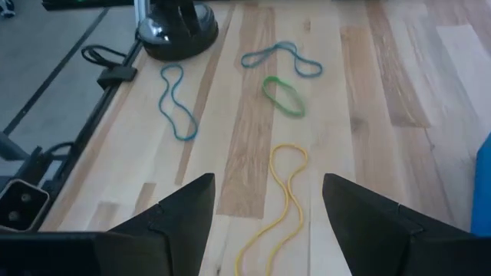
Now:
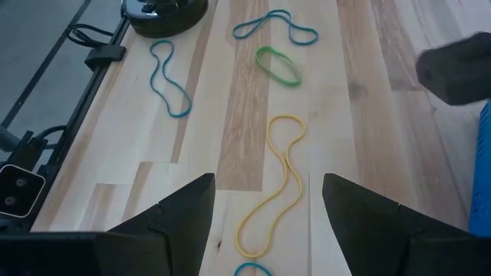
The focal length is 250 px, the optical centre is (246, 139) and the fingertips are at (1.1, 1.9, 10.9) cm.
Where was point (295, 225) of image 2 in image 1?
[296, 255]
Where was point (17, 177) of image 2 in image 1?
[22, 192]
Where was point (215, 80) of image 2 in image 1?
[222, 106]
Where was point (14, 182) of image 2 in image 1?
[19, 197]
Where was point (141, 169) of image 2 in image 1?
[145, 189]
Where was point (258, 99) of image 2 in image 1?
[263, 127]
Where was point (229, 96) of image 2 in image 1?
[234, 122]
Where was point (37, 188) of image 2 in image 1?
[41, 203]
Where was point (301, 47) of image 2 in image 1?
[305, 79]
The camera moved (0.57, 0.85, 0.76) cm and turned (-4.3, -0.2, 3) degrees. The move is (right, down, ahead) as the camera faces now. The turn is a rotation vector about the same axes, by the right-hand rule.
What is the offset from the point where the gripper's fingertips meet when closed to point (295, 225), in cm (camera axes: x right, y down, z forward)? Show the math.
In image 1: (296, 255)
Lens distortion: small
Without the rotation = (296, 255) rotated by (4.3, 0.2, -3) degrees = (301, 230)
Parallax in x = 301 − 295 = 6 px, too small to triangulate
Estimated depth ≈ 21.3 cm
Right of the camera = (x − centre x) × depth / focal length = (295 − 246) × 21.3 / 250 = 4.2 cm
Down from the camera = (y − centre y) × depth / focal length = (225 − 139) × 21.3 / 250 = 7.3 cm
Offset = (right, down, depth) − fingertips = (4.2, 7.3, 21.3) − (1.1, 1.9, 10.9) = (3.1, 5.4, 10.4) cm
If I closed now, would that point be between the fingertips? no
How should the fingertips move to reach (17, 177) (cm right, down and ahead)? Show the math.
In image 1: (22, 192)
Lens distortion: small, but there's too little parallax to triangulate reliably
Estimated depth ≈ 23.7 cm
Right of the camera ≈ -22.0 cm
Down from the camera ≈ 3.6 cm
Offset = (right, down, depth) − fingertips = (-22.0, 3.6, 23.7) − (1.1, 1.9, 10.9) = (-23.1, 1.7, 12.8) cm
If I closed now, would that point be between the fingertips? no
